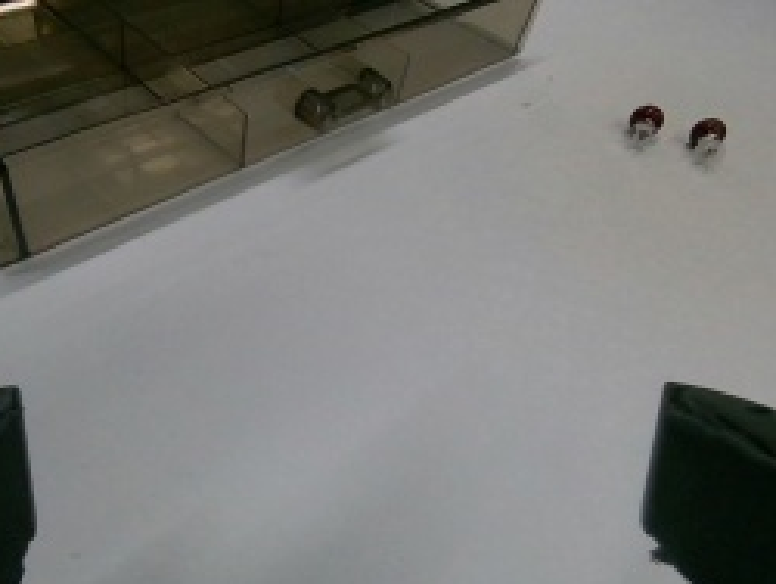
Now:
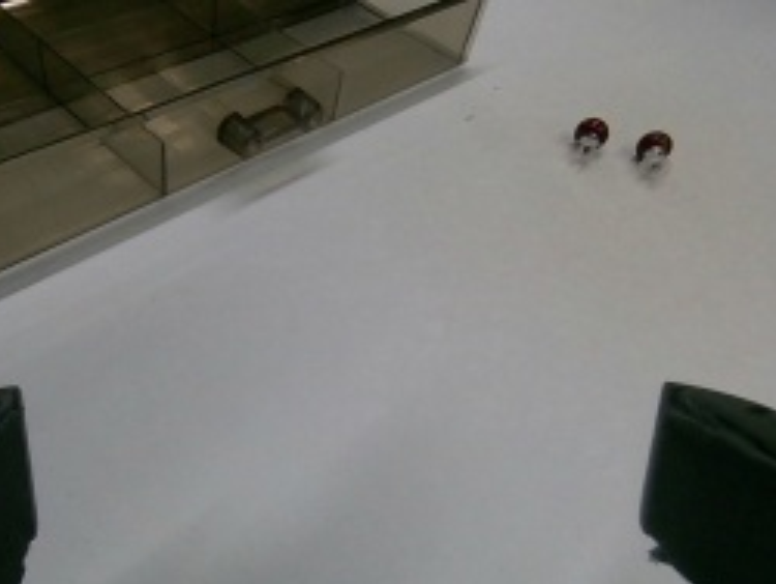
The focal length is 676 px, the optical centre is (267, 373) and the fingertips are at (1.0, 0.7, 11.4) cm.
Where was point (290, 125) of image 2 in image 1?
[362, 103]
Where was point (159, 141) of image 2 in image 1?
[242, 112]
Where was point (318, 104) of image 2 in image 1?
[388, 83]
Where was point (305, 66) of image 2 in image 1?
[375, 48]
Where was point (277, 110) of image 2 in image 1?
[350, 88]
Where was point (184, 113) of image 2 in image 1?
[266, 86]
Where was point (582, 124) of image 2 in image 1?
[637, 111]
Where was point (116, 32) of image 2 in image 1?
[180, 19]
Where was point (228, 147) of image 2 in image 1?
[304, 121]
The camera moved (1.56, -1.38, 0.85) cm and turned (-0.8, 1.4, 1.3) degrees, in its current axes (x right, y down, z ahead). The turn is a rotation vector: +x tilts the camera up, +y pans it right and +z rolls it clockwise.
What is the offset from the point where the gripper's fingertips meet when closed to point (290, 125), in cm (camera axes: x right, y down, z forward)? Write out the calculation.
Same point in image 1: (362, 103)
Lens distortion: small
Without the rotation = (362, 103) rotated by (0.8, -1.4, -1.3) degrees = (339, 91)
Shift in x = 339 − 290 = 49 px
Pixels from centre = 339 − 267 = 72 px
Depth = (focal length × move right − pixels from centre × move ahead) ÷ shift = (676 × 1.56 − 72 × 0.85) ÷ 49 = (1054.56 − 61.2) ÷ 49 = 993.36 ÷ 49 = 20.3 cm
Right of the camera = (x − centre x) × depth ÷ focal length = (290 − 267) × 20.3 ÷ 676 = 0.7 cm
Down from the camera = (y − centre y) × depth ÷ focal length = (125 − 373) × 20.3 ÷ 676 = -7.4 cm
From the fingertips = (right, down, depth) − fingertips = (0.7, -7.4, 20.3) − (1.0, 0.7, 11.4) = (-0.3, -8.1, 8.9) cm
Would closing now pinch that exact spot? no
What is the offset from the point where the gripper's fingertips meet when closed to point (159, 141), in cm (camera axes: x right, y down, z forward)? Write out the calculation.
Same point in image 1: (242, 112)
Lens distortion: small
Without the rotation = (242, 112) rotated by (0.8, -1.4, -1.3) degrees = (219, 102)
Shift in x = 219 − 159 = 60 px
Pixels from centre = 219 − 267 = -48 px
Depth = (focal length × move right − pixels from centre × move ahead) ÷ shift = (676 × 1.56 − (-48) × 0.85) ÷ 60 = (1054.56 − (-40.8)) ÷ 60 = 1095.36 ÷ 60 = 18.3 cm
Right of the camera = (x − centre x) × depth ÷ focal length = (159 − 267) × 18.3 ÷ 676 = -2.9 cm
Down from the camera = (y − centre y) × depth ÷ focal length = (141 − 373) × 18.3 ÷ 676 = -6.3 cm
From the fingertips = (right, down, depth) − fingertips = (-2.9, -6.3, 18.3) − (1.0, 0.7, 11.4) = (-3.9, -7.0, 6.9) cm
Would closing now pinch that exact spot? no
